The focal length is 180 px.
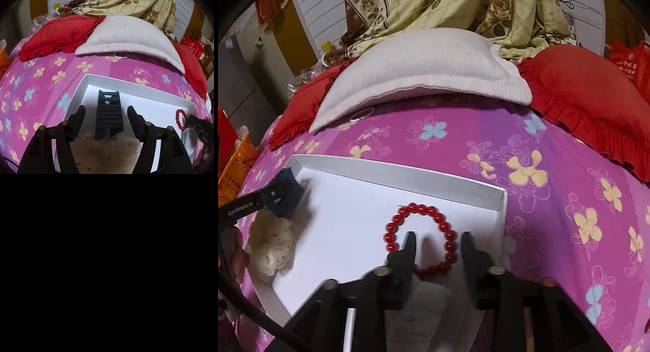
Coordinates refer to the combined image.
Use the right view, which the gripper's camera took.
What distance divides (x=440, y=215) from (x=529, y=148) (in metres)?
0.124

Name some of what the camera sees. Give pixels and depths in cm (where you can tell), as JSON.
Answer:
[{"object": "blue hair clip", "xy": [288, 195]}, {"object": "tray", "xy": [405, 176], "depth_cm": 16.0}]

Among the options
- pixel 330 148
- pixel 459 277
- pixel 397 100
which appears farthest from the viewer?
pixel 397 100

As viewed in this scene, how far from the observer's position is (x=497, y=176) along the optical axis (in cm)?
16.7

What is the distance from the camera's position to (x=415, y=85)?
0.224m

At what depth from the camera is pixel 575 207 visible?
12.5 cm

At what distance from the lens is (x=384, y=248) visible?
0.142m

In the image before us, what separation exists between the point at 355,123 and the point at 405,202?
0.719 feet

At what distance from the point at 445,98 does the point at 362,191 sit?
0.666ft

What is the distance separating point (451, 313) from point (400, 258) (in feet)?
0.217

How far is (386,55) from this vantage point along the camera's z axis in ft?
0.797

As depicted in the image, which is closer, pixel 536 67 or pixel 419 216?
pixel 419 216

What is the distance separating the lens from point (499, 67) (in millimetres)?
204

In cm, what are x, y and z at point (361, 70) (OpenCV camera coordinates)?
(-12.8, -19.2, 25.6)

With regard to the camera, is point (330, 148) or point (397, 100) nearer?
point (330, 148)

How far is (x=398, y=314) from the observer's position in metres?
0.079

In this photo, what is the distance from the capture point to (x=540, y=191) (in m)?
0.144

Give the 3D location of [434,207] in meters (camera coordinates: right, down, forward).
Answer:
(0.001, 0.027, 0.152)
